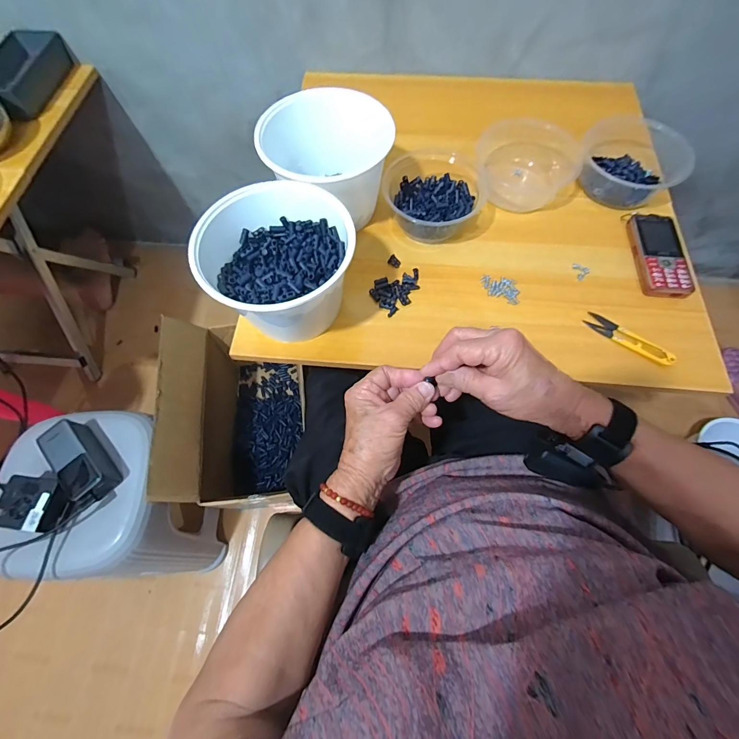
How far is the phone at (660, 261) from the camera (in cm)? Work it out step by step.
Opposite edges: (649, 214), (670, 297)
True span parallel to the image plane: about 11.4 cm
Span in the image = sqrt((670 - 649)^2 + (297 - 214)^2) = 86 px
Focal length: about 360 px
Distance = focal length * true span / span in the image = 360 * 11.4 / 86 = 47.7 cm
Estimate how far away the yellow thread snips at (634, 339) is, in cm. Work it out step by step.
Opposite edges: (587, 314), (675, 360)
True span parallel to the image plane: about 12.2 cm
Span in the image = sqrt((675 - 587)^2 + (360 - 314)^2) = 99 px
Distance = focal length * true span / span in the image = 360 * 12.2 / 99 = 44.4 cm
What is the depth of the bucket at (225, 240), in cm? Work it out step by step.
Opposite edges: (187, 253), (354, 253)
True span parallel to the image plane: about 19.6 cm
Span in the image = 354 - 187 = 167 px
Distance = focal length * true span / span in the image = 360 * 19.6 / 167 = 42.3 cm
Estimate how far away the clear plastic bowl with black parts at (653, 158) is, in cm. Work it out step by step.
Opposite edges: (582, 162), (694, 162)
True span parallel to the image plane: about 16.5 cm
Span in the image = 694 - 582 = 112 px
Distance = focal length * true span / span in the image = 360 * 16.5 / 112 = 53.0 cm
